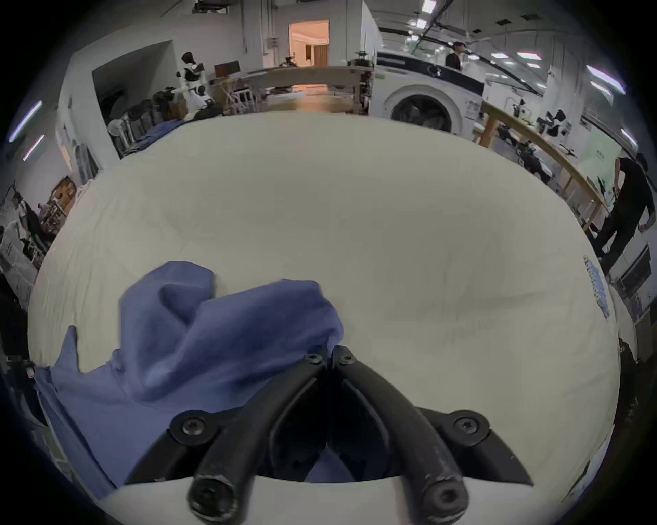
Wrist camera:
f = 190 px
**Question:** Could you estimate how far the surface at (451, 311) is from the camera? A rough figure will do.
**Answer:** Approximately 5 inches.

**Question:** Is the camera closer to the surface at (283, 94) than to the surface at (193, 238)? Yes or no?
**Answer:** No.

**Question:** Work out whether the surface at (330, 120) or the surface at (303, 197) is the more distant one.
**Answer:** The surface at (330, 120).

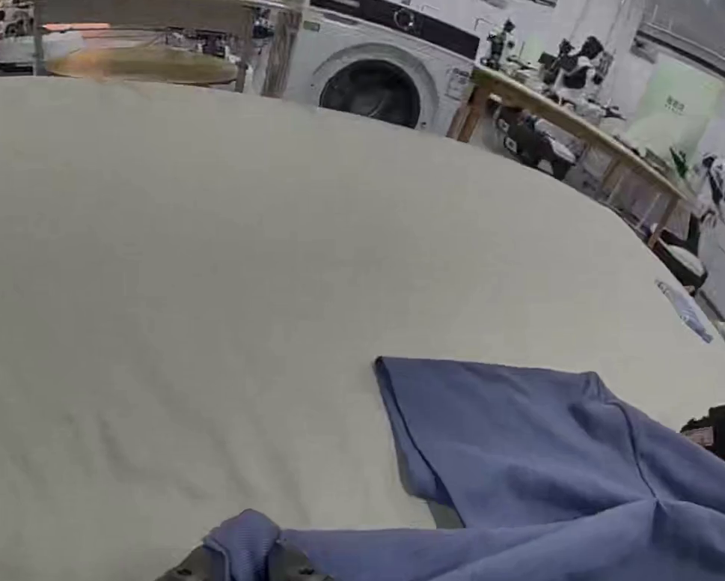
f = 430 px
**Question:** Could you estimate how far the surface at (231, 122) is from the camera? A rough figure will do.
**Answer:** Approximately 23 inches.

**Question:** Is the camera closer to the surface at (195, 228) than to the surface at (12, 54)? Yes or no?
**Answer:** Yes.

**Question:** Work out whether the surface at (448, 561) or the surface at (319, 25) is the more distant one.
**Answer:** The surface at (319, 25).

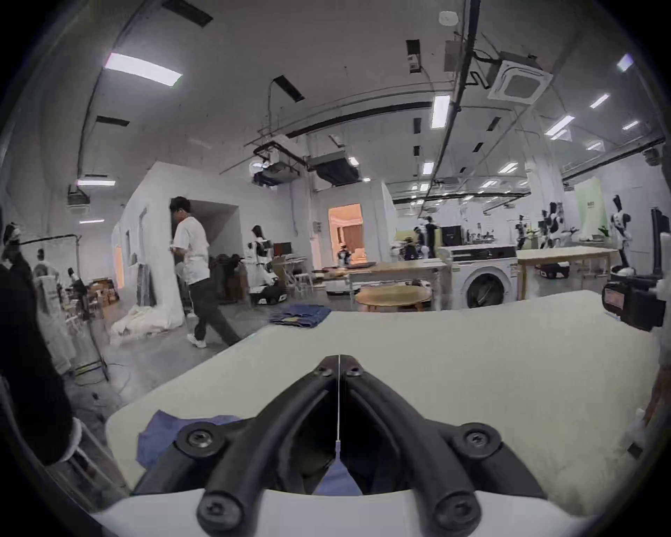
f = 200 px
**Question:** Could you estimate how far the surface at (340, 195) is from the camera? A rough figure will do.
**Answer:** Approximately 253 inches.

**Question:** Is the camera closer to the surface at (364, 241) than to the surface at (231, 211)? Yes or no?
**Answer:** No.

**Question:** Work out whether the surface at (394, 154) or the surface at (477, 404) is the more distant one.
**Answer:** The surface at (394, 154).

